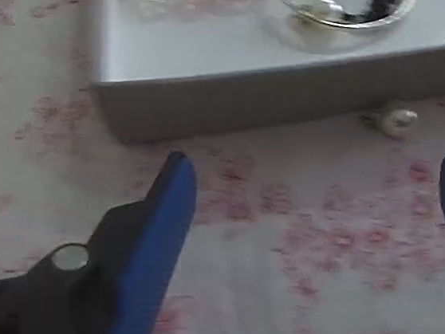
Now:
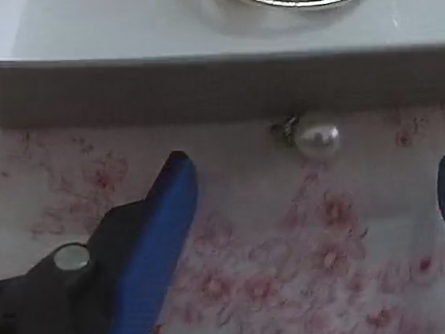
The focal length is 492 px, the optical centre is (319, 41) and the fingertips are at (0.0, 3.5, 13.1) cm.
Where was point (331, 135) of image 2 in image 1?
[409, 116]
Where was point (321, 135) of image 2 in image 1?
[402, 117]
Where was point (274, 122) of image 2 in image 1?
[359, 113]
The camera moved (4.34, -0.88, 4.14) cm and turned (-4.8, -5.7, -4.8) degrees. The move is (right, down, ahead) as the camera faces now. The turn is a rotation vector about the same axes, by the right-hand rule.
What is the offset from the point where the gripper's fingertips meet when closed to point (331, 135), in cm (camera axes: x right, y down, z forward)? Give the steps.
In image 1: (409, 116)
Lens distortion: small
With the camera's turn undone = (409, 116) rotated by (4.8, 5.7, 4.8) degrees = (454, 85)
Disparity in x = 454 − 331 = 123 px
Pixels from centre = 454 − 319 = 135 px
Depth = (focal length × move right − pixels from centre × move ahead) ÷ disparity = (492 × 4.34 − 135 × 4.14) ÷ 123 = (2135.28 − 558.9) ÷ 123 = 1576.38 ÷ 123 = 12.8 cm
Right of the camera = (x − centre x) × depth ÷ focal length = (331 − 319) × 12.8 ÷ 492 = 0.3 cm
Down from the camera = (y − centre y) × depth ÷ focal length = (135 − 41) × 12.8 ÷ 492 = 2.4 cm
Offset = (right, down, depth) − fingertips = (0.3, 2.4, 12.8) − (0.0, 3.5, 13.1) = (0.3, -1.1, -0.3) cm
Between the fingers? maybe
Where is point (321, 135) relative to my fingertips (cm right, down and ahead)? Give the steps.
In image 1: (402, 117)
Lens distortion: small
With the camera's turn undone = (402, 117) rotated by (4.8, 5.7, 4.8) degrees = (447, 85)
Disparity in x = 447 − 321 = 126 px
Pixels from centre = 447 − 319 = 128 px
Depth = (focal length × move right − pixels from centre × move ahead) ÷ disparity = (492 × 4.34 − 128 × 4.14) ÷ 126 = (2135.28 − 529.92) ÷ 126 = 1605.36 ÷ 126 = 12.7 cm
Right of the camera = (x − centre x) × depth ÷ focal length = (321 − 319) × 12.7 ÷ 492 = 0.1 cm
Down from the camera = (y − centre y) × depth ÷ focal length = (135 − 41) × 12.7 ÷ 492 = 2.4 cm
Offset = (right, down, depth) − fingertips = (0.1, 2.4, 12.7) − (0.0, 3.5, 13.1) = (0.1, -1.1, -0.4) cm
Between the fingers? maybe
